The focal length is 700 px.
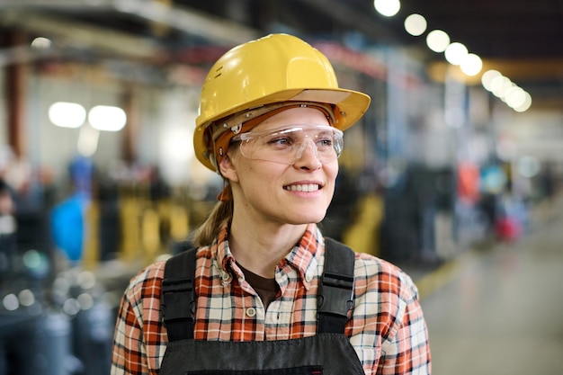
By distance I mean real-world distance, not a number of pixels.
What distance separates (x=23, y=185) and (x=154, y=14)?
12.2 feet

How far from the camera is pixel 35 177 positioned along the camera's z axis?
13.6 meters

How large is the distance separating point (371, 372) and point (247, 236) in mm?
412

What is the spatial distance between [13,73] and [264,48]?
50.6 ft

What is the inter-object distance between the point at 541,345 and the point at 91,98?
1723cm

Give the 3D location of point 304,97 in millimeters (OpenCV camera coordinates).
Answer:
(50, -198, 1533)

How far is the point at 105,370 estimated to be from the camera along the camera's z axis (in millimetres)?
4664

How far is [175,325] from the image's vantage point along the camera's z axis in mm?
1479

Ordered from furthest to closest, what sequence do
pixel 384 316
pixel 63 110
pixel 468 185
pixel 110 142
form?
pixel 110 142
pixel 63 110
pixel 468 185
pixel 384 316

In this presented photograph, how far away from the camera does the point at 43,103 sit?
18359mm

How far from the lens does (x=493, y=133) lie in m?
24.3

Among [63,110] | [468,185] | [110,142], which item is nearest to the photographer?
[468,185]

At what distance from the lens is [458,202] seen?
12.4 meters

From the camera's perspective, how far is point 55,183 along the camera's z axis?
15.7 meters

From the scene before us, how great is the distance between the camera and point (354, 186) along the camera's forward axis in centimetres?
1191

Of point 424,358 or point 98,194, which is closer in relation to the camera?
point 424,358

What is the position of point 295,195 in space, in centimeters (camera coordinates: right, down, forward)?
(3, 2, 148)

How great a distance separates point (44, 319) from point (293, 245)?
3.05 meters

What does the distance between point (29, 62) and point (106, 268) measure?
7832 mm

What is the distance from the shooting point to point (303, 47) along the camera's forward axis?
1.64m

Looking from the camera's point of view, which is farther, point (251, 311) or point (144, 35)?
point (144, 35)

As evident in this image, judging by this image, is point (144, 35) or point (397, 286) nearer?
point (397, 286)

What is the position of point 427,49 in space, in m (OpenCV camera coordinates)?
(1.93, -1.83, 9.20)
